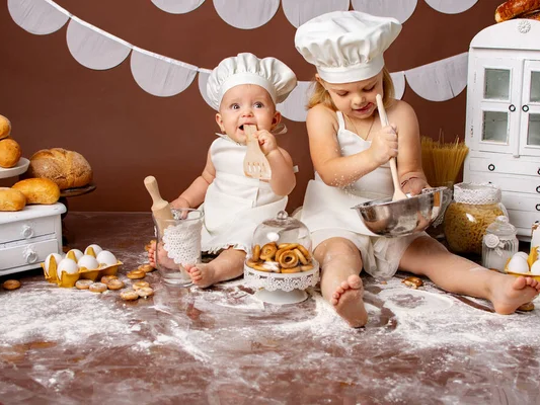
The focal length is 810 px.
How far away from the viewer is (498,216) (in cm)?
212

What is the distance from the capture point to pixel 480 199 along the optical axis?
213 centimetres

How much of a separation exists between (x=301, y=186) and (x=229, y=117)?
2.91 ft

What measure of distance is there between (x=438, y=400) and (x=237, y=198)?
2.92 feet

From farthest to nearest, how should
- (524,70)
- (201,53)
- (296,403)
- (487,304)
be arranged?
(201,53)
(524,70)
(487,304)
(296,403)

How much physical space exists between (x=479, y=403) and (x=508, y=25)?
1205 millimetres

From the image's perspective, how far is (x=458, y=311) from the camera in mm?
1788

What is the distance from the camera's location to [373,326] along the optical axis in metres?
1.69

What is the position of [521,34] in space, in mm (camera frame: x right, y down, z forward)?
(677, -452, 2189)

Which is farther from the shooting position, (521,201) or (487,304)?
(521,201)

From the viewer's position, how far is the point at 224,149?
2.14 meters

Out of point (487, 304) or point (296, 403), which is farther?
point (487, 304)

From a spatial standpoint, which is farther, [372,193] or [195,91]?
[195,91]

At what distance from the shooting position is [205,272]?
1883mm

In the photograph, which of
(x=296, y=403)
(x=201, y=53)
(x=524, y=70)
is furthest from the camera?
(x=201, y=53)

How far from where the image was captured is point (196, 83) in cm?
276

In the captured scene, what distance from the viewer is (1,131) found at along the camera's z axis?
82.1 inches

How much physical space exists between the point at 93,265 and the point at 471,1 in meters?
1.52

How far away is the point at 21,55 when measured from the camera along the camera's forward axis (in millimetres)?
2790

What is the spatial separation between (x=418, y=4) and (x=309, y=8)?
0.36m

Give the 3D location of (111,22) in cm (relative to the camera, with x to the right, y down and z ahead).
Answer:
(-53, -61, 274)

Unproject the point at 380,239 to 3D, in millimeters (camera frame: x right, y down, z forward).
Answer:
(276, 92, 2030)

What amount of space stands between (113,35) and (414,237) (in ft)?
4.22
